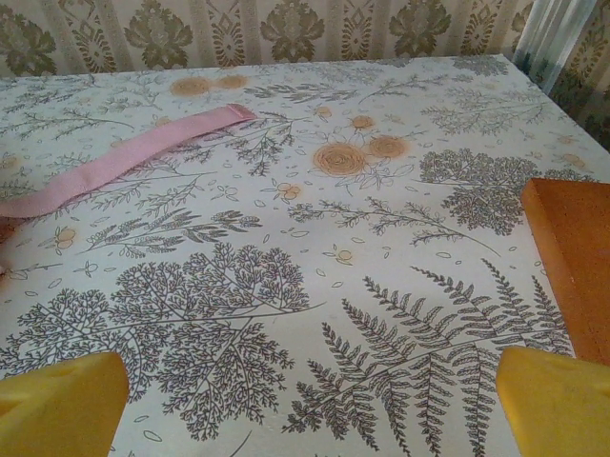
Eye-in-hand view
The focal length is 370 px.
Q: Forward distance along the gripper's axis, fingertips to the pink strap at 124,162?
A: 0.202 m
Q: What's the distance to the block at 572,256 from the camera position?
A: 0.202 m
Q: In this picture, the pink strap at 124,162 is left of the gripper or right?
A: left
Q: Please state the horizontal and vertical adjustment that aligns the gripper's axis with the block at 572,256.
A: right 0.145 m, down 0.028 m
